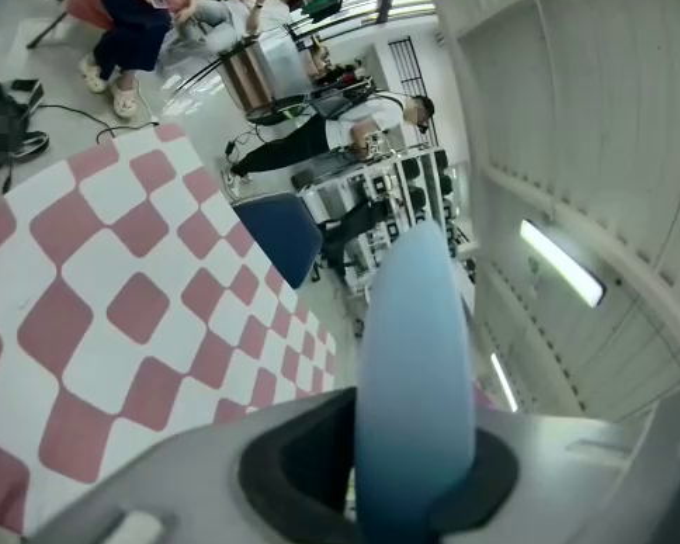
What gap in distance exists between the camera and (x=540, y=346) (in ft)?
7.341

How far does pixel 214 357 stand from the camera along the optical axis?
0.328m

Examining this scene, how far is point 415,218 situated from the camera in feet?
9.650

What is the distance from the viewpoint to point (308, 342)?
630 millimetres

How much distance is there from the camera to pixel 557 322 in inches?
75.74

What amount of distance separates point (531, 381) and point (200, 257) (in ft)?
14.839

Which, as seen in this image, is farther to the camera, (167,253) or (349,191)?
(349,191)

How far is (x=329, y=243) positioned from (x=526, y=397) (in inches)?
171.71

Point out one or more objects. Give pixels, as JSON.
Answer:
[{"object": "plate", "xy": [413, 394]}]

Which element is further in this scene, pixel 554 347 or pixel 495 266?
pixel 495 266

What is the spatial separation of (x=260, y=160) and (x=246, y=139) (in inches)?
32.74

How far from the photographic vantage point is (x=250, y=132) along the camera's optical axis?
208.2 centimetres

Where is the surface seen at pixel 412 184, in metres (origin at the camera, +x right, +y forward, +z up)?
(1.036, 2.900, 1.295)

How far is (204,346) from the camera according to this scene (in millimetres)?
318

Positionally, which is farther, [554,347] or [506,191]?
[506,191]

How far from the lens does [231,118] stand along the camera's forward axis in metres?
1.804

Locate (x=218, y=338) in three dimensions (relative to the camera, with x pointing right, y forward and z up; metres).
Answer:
(-0.221, 0.351, -0.115)

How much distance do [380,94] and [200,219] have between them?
1.452 m
